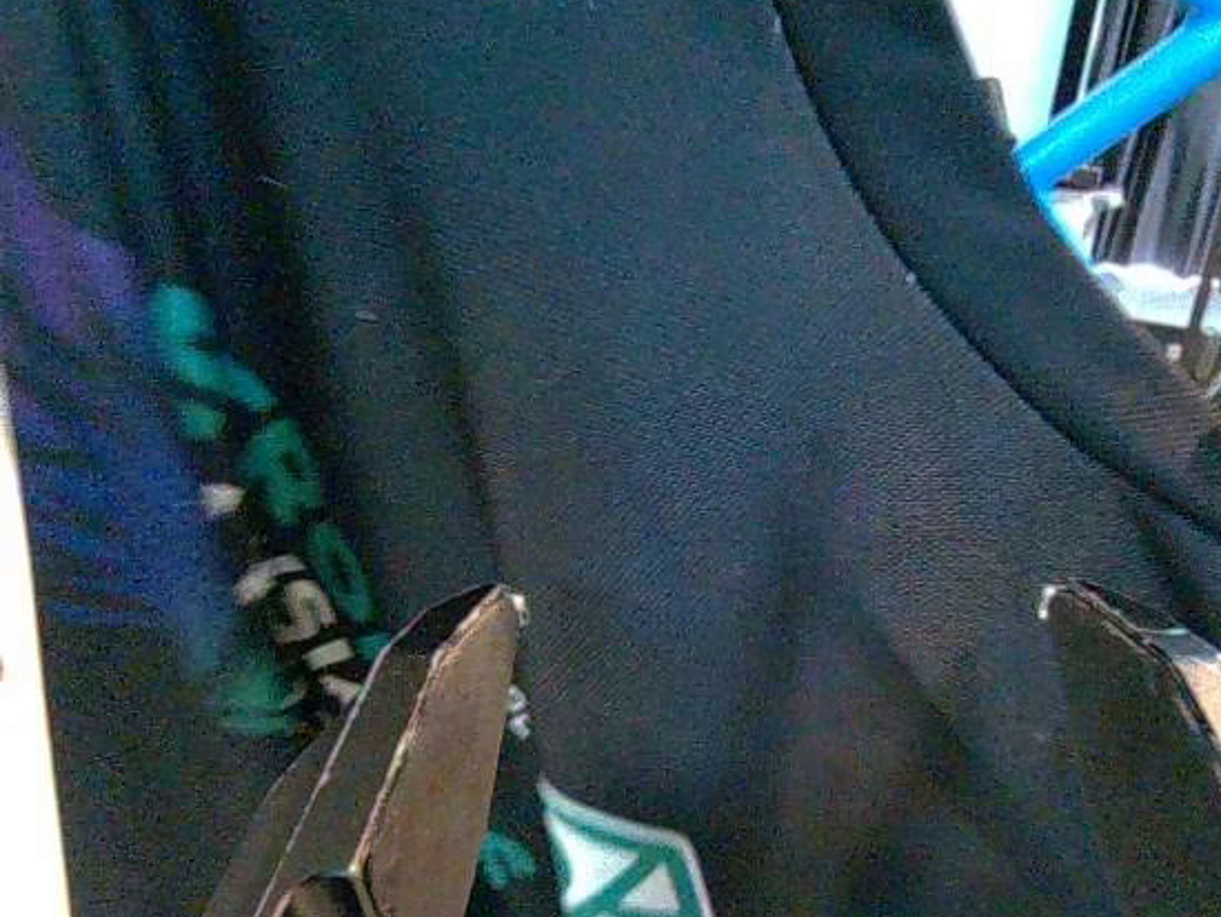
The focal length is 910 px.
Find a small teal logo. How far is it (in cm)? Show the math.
Location: (624, 882)
Opposite edges: (555, 871), (692, 845)
Apparent size = sqrt((692 - 555)**2 + (871 - 845)**2) = 139 px
Real size ~ 2.5 cm
Depth = focal length * real size / apparent size = 910 * 2.5 / 139 = 16.4 cm
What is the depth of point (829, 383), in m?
0.12
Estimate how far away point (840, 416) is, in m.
0.12
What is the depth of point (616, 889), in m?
0.16
